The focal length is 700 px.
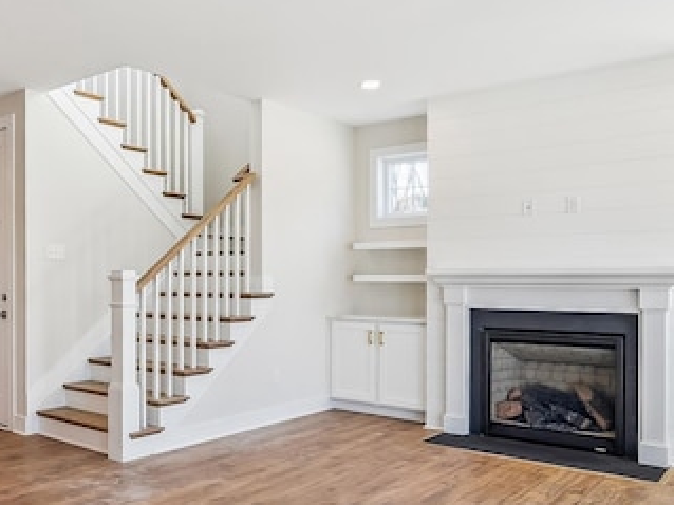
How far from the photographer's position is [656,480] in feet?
14.7

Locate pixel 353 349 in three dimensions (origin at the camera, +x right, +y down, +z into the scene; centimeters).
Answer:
(12, 84, 615)

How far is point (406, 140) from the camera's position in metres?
6.41

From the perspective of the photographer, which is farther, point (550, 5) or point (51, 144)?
point (51, 144)

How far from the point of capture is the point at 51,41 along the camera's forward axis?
3.92 m

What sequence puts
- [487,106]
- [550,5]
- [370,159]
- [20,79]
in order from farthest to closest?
1. [370,159]
2. [487,106]
3. [20,79]
4. [550,5]

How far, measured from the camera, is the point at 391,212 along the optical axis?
21.4 feet

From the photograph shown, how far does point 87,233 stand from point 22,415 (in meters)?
1.50

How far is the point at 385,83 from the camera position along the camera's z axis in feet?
17.2

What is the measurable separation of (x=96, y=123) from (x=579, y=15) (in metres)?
3.57

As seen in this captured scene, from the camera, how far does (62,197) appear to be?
17.0ft

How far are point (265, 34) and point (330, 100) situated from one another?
1.64 metres

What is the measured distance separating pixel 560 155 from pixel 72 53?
11.2ft

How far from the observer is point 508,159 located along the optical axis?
5.42 metres

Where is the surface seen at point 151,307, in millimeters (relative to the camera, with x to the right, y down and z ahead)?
(-1451, 429, 5257)

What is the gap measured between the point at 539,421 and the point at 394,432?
1.03 metres

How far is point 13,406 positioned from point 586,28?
464 centimetres

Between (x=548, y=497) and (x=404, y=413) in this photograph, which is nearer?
(x=548, y=497)

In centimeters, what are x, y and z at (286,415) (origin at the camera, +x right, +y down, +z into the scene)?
(-44, 133, 574)

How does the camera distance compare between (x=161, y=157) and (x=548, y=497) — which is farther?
(x=161, y=157)

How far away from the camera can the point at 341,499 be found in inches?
151

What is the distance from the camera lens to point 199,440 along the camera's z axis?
490cm

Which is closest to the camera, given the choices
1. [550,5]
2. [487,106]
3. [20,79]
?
[550,5]
